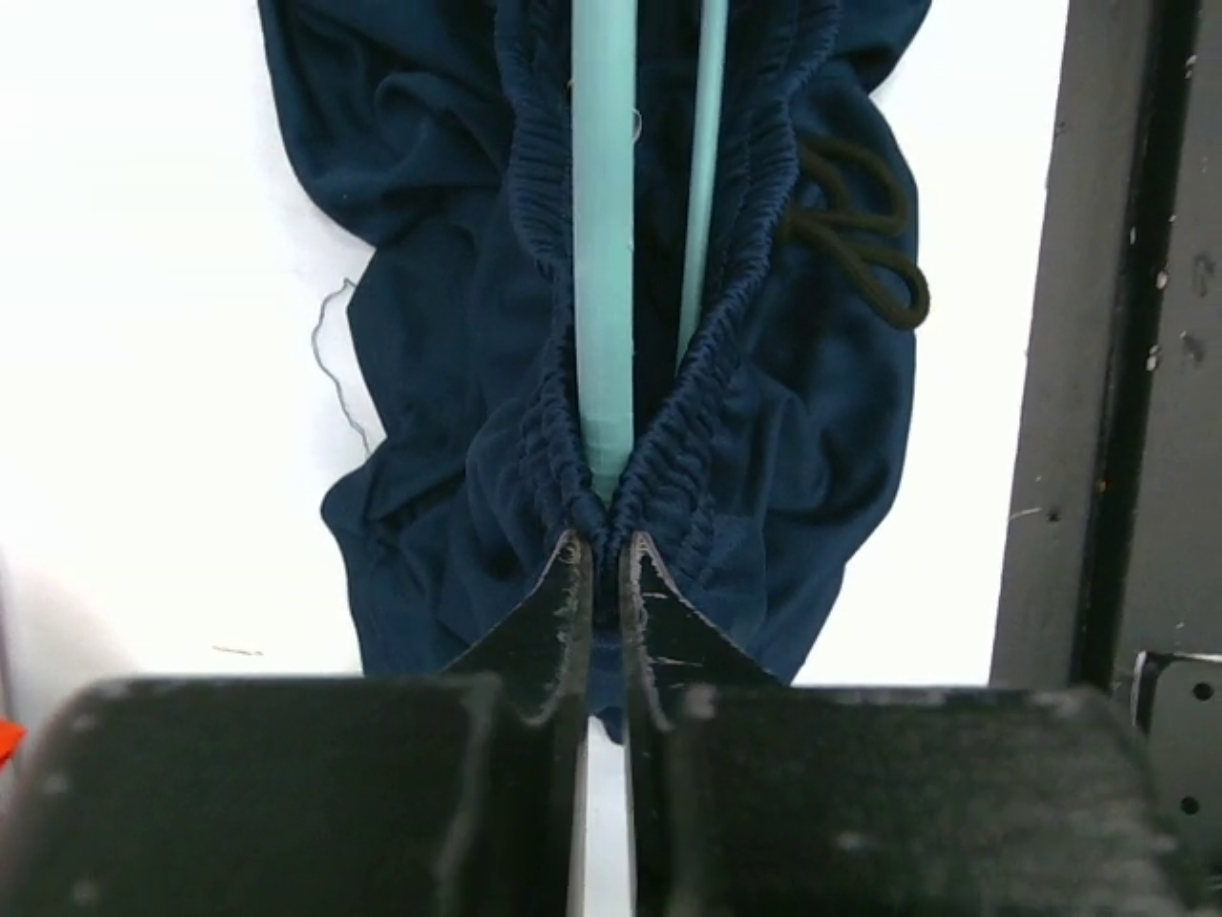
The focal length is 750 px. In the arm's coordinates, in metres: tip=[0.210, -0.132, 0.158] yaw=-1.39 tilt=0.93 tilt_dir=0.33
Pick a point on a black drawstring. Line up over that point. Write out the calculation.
Black drawstring: pixel (829, 230)
Going straight down, the gripper lands at: (688, 519)
Offset right in the image ≈ 0.052 m
Offset up in the image ≈ 0.094 m
Image right, in the arm's axes = (cos(yaw), sin(yaw)) = (cos(-1.39), sin(-1.39)) = (0.180, -0.984)
Image up, in the arm's axes = (-sin(yaw), cos(yaw)) = (0.984, 0.180)
Move = offset right × image right + offset up × image up = 0.052 × (0.180, -0.984) + 0.094 × (0.984, 0.180) = (0.102, -0.034) m
New position = tip + move = (0.210, -0.132) + (0.102, -0.034) = (0.312, -0.166) m
Length of the move = √(0.102² + (-0.034)²) = 0.108 m
Lined up to begin with (within 0.02 m)? 0.108 ≥ 0.02, so no
